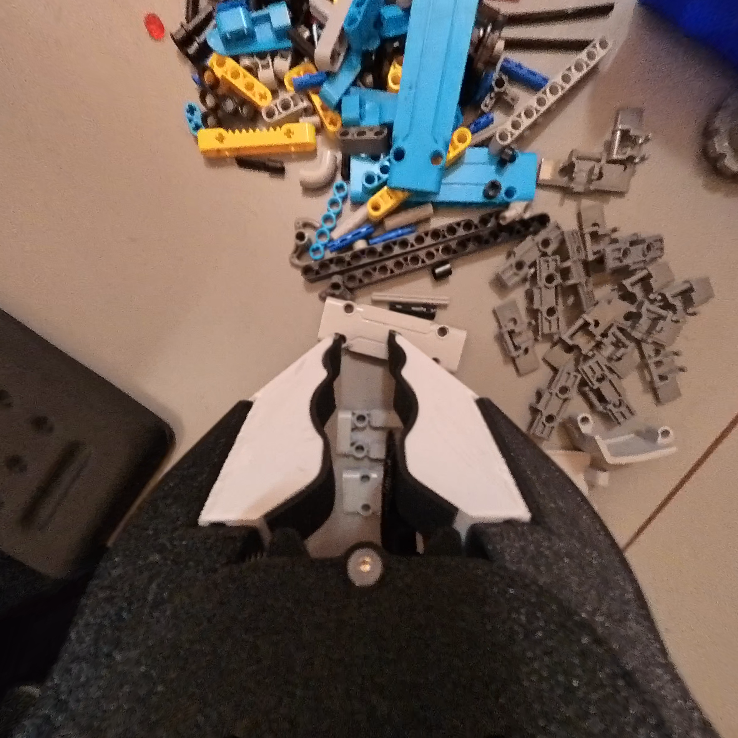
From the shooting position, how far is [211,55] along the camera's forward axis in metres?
0.15

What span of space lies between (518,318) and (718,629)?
0.22 meters

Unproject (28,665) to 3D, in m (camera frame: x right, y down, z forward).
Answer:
(-0.241, 0.210, 0.220)

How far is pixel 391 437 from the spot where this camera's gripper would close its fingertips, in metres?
0.05

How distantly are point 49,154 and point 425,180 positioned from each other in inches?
7.26

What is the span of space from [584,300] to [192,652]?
184 millimetres

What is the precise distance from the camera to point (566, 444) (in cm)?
16.9

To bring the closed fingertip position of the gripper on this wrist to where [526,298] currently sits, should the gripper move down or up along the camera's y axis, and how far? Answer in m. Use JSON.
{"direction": "up", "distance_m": 0.021}

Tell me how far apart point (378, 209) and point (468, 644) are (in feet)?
0.51

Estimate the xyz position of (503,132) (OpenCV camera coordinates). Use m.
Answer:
(0.061, -0.108, 0.140)

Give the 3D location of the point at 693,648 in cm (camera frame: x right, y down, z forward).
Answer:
(18.8, 16.2, 18.0)

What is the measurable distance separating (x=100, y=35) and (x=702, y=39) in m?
0.28

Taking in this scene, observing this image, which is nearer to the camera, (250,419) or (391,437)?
(250,419)

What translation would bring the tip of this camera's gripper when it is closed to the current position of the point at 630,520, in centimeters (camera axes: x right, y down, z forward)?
(14.6, 9.9, 2.0)

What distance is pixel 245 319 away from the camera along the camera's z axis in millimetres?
162

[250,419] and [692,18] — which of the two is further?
[692,18]

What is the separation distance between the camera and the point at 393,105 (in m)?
0.13

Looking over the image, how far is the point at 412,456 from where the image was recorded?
0.08m

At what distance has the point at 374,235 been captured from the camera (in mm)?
154

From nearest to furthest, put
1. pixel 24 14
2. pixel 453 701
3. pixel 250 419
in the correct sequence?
pixel 453 701 < pixel 250 419 < pixel 24 14

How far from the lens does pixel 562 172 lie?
15.4cm

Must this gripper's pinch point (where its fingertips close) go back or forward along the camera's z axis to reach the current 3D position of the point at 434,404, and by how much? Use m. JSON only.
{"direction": "back", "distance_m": 0.060}

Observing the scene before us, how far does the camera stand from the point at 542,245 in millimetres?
157

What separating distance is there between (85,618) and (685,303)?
0.24 meters

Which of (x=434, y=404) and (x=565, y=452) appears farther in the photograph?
(x=565, y=452)

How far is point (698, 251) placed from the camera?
0.520 feet

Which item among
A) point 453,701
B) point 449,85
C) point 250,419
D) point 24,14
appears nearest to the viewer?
point 453,701
